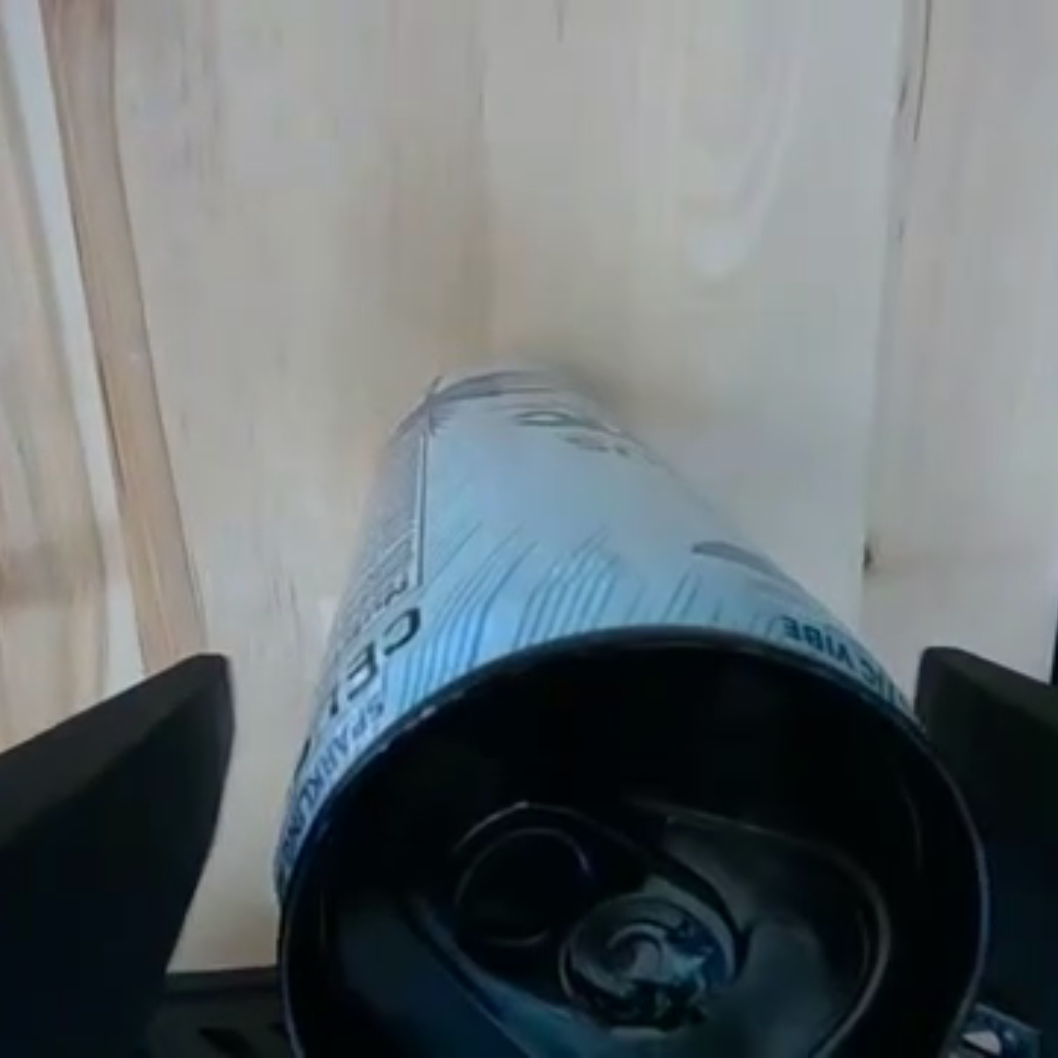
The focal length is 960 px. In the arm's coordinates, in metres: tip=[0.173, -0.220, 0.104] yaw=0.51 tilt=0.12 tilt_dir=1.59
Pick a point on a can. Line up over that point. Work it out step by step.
Can: pixel (627, 847)
Going straight down, the gripper lands at: (572, 703)
Offset right in the picture ≈ 0.000 m
Offset up in the picture ≈ 0.004 m
Picture right, in the arm's axes = (cos(yaw), sin(yaw)) = (cos(0.51), sin(0.51)) = (0.873, 0.488)
Picture up, in the arm's axes = (-sin(yaw), cos(yaw)) = (-0.488, 0.873)
Move = offset right × picture right + offset up × picture up = 0.000 × (0.873, 0.488) + 0.004 × (-0.488, 0.873) = (-0.002, 0.003) m
Target = tip + move = (0.173, -0.220) + (-0.002, 0.003) = (0.171, -0.217) m
Length of the move = √((-0.002)² + 0.003²) = 0.004 m
Already lined up (within 0.02 m)? 0.004 < 0.02, so yes
